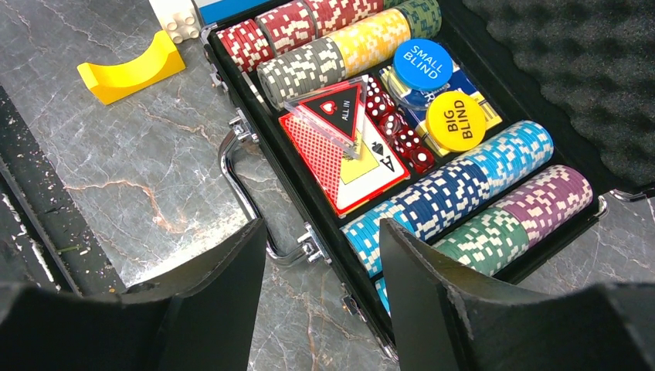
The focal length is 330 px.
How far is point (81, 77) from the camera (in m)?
0.289
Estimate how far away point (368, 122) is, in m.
0.264
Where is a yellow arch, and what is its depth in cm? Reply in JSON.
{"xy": [112, 81], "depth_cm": 27.3}
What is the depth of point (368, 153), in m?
0.256
